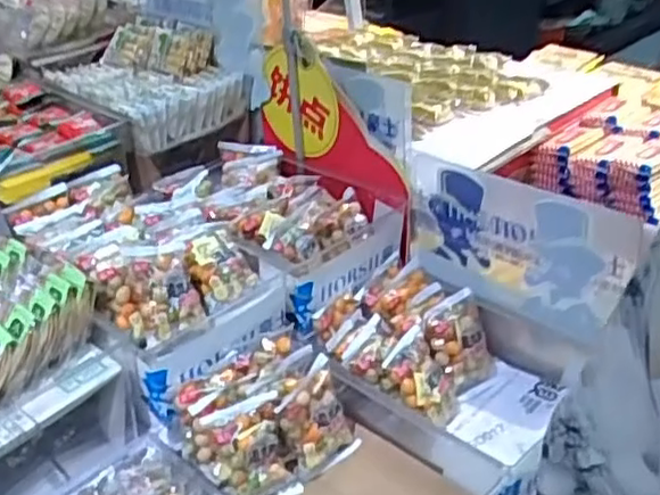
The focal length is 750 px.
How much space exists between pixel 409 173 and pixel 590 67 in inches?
27.80

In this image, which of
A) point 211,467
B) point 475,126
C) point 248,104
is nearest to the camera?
point 211,467

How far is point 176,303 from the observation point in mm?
765

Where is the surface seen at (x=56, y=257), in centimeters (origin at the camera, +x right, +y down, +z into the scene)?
(-30.2, 1.1, 81.5)

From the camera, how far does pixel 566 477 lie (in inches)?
15.54

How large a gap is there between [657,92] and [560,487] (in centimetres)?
111.2

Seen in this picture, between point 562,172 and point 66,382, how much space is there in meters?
0.78

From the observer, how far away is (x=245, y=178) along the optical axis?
1.02 m

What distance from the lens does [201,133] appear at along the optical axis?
105.0cm

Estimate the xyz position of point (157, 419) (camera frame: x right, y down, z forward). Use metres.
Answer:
(-0.181, 0.180, 0.780)

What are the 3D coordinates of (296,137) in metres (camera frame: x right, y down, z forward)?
(-0.048, -0.156, 1.058)

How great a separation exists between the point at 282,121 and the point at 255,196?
148mm

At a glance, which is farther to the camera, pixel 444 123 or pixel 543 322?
pixel 444 123

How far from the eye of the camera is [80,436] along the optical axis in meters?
0.77

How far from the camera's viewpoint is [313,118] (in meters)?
1.02

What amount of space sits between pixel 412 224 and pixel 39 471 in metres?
0.53

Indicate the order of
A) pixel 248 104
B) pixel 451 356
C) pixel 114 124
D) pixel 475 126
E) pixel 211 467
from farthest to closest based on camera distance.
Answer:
1. pixel 475 126
2. pixel 248 104
3. pixel 114 124
4. pixel 451 356
5. pixel 211 467

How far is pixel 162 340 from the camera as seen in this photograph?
2.444ft

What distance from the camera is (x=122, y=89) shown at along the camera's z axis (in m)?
1.04

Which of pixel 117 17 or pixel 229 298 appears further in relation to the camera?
pixel 117 17

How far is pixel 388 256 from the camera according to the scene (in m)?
0.94

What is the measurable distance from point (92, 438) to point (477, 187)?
0.50 meters

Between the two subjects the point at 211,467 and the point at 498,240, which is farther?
the point at 498,240
